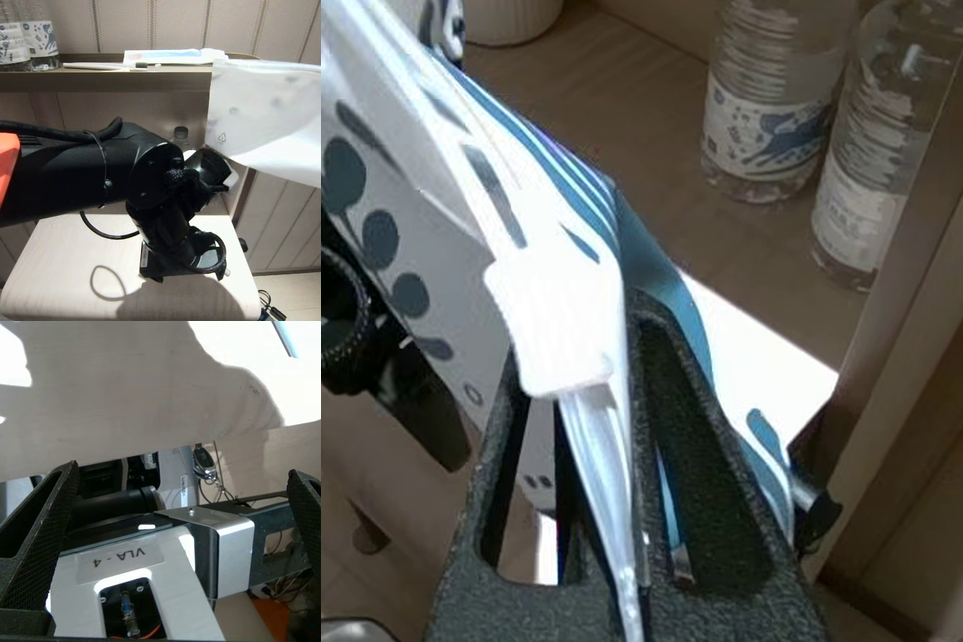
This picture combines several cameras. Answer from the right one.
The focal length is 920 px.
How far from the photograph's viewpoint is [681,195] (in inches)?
22.14

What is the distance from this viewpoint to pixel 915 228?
36.7cm

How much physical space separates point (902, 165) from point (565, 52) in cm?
28.5

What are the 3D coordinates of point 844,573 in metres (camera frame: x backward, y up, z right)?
(-1.145, -0.303, 0.238)

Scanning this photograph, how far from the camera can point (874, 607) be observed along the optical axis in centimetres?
115.6

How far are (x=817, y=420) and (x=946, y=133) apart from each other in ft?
0.651

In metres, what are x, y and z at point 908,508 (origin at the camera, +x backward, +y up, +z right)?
(-0.939, -0.183, 0.255)

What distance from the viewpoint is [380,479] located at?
469mm

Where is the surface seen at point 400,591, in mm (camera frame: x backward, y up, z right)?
(-1185, -359, -323)

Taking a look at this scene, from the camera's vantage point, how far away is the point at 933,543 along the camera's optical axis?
959 millimetres

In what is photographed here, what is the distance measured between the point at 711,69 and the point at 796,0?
0.221 feet

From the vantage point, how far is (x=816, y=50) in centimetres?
47.0

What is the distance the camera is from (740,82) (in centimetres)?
48.9

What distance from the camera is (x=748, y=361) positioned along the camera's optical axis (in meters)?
0.495

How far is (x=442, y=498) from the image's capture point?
1.507 ft
